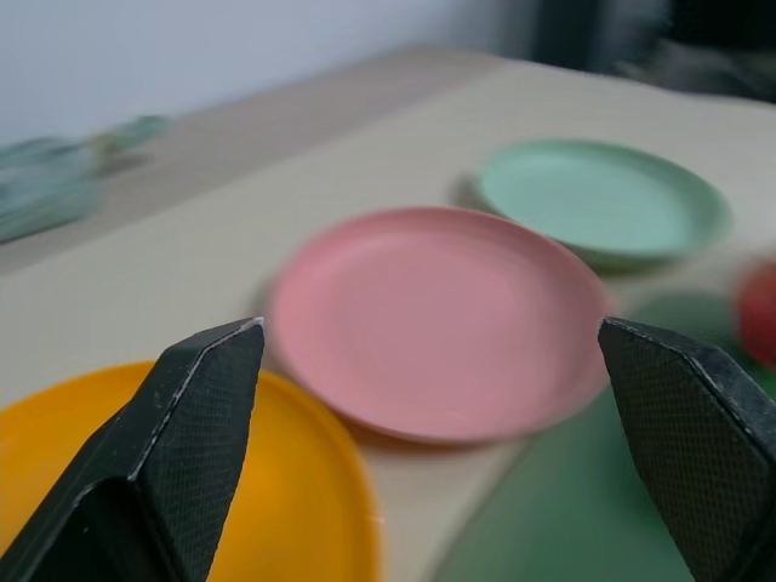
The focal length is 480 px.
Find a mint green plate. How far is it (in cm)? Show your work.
Position in the image: (645, 211)
Edge pixels: (481, 169), (720, 237)
Span in the image = sqrt((720 - 481)**2 + (237 - 169)**2) = 248 px
True span ~ 18.6 cm
Depth = focal length * true span / span in the image = 480 * 18.6 / 248 = 36.0 cm
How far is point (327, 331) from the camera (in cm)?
27.8
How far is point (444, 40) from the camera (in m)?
0.910
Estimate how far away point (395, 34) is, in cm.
81.2
